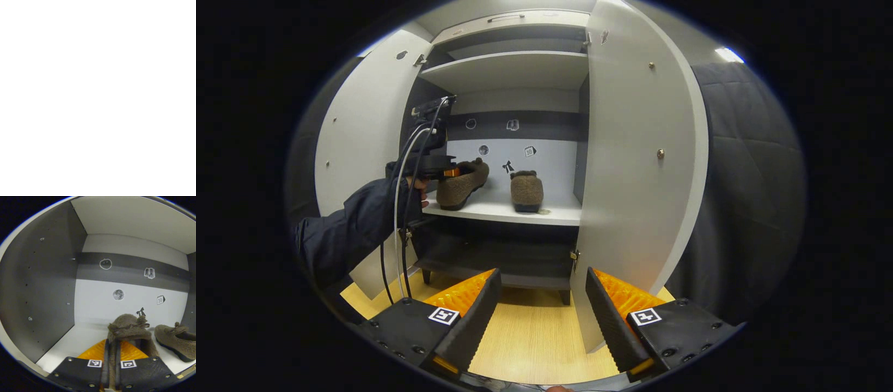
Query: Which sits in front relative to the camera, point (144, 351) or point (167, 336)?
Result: point (144, 351)
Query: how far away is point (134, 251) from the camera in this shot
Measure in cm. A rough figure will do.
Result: 28 cm
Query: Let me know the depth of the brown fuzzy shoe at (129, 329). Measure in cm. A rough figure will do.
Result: 12 cm
